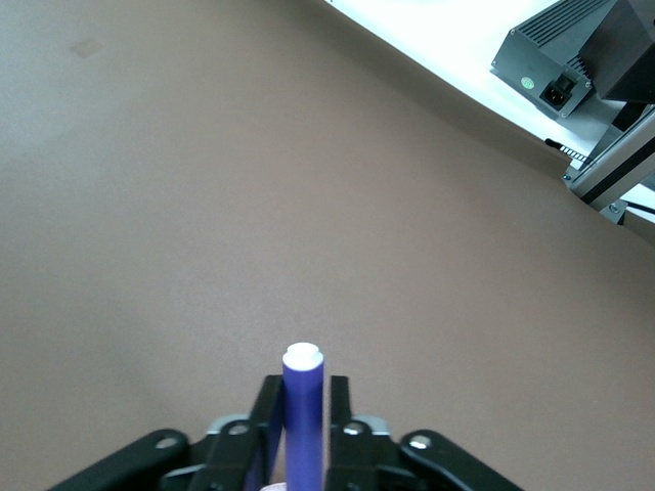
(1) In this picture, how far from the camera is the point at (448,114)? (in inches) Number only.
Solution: 17.7
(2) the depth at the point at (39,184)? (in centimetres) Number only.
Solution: 35.0
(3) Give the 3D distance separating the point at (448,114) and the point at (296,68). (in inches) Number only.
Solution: 7.2
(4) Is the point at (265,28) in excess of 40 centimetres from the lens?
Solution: Yes.
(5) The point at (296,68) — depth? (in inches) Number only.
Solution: 17.9
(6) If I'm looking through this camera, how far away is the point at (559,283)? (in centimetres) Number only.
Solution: 36.3
